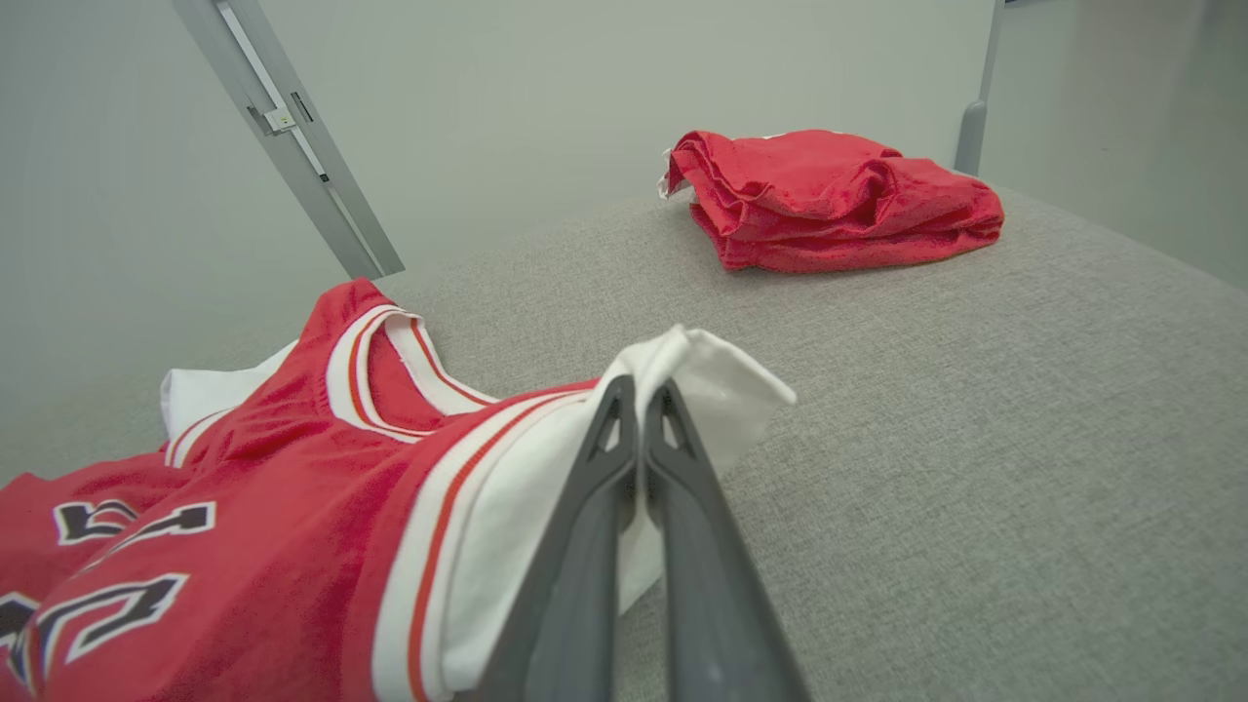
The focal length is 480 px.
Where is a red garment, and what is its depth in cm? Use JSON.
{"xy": [816, 203], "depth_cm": 23.5}
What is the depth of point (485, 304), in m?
0.314
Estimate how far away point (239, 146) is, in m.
0.582
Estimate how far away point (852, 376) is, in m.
0.204
